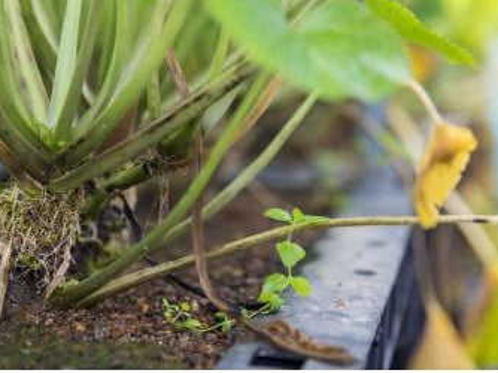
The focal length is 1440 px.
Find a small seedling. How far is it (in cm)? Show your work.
Pixel: (287, 260)
Endpoints: (275, 311), (297, 208)
Size in the image = sqrt((297 - 275)^2 + (311 - 208)^2) = 105 px
Physical size ≈ 4.4 cm
Distance = focal length * physical size / size in the image = 1440 * 4.4 / 105 = 60.3 cm
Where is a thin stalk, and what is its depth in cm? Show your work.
Pixel: (173, 215)
Endpoints: (69, 305), (266, 75)
Size in the image = sqrt((266 - 69)^2 + (305 - 75)^2) = 303 px
Physical size ≈ 12.5 cm
Distance = focal length * physical size / size in the image = 1440 * 12.5 / 303 = 59.4 cm
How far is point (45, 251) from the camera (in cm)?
62.8
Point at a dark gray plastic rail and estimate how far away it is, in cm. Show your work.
Pixel: (354, 291)
Endpoints: (301, 369), (409, 203)
Size in the image = sqrt((409 - 301)^2 + (369 - 203)^2) = 198 px
Physical size ≈ 9.6 cm
Distance = focal length * physical size / size in the image = 1440 * 9.6 / 198 = 69.8 cm
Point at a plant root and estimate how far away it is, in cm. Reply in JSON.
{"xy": [32, 237], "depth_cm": 62.4}
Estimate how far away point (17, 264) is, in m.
0.624
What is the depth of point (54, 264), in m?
0.630
